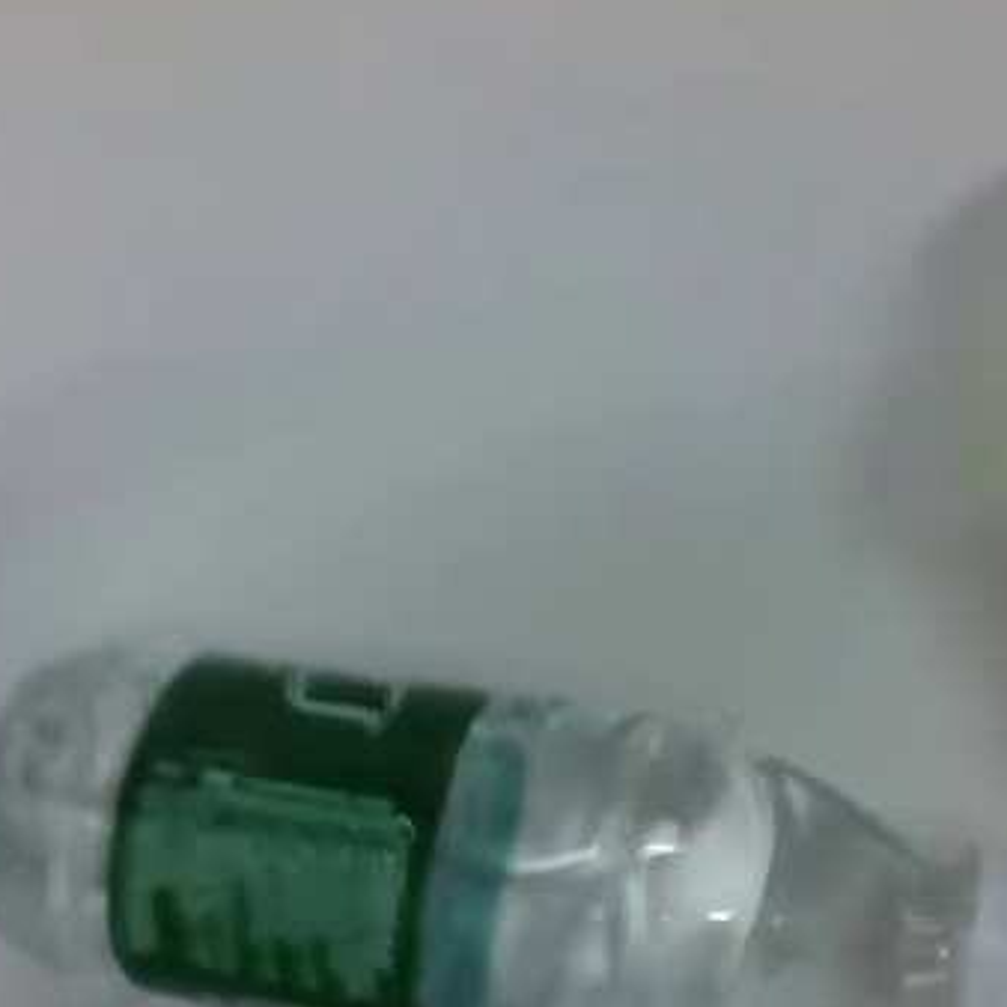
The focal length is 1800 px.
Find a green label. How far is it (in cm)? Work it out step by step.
Position in the image: (281, 793)
Edge pixels: (254, 999), (316, 675)
Span in the image = sqrt((316 - 254)^2 + (999 - 675)^2) = 330 px
True span: about 5.2 cm
Depth = focal length * true span / span in the image = 1800 * 5.2 / 330 = 28.4 cm
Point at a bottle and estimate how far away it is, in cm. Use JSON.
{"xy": [552, 889], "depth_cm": 27.0}
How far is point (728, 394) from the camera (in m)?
0.38
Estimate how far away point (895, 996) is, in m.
0.27
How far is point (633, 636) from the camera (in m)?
0.35
